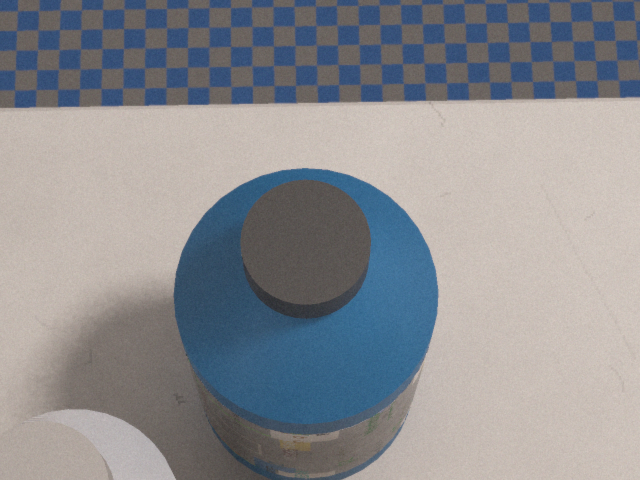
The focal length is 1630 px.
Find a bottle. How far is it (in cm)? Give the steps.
Location: (306, 321)
Endpoints: (177, 324), (434, 324)
Apparent size = 434 − 177 = 257 px
Actual size ≈ 6.5 cm
Depth = focal length × actual size ÷ apparent size = 1630 × 6.5 ÷ 257 = 41.2 cm
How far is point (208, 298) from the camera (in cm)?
40.3
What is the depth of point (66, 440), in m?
0.35
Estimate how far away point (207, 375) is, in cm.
41.0
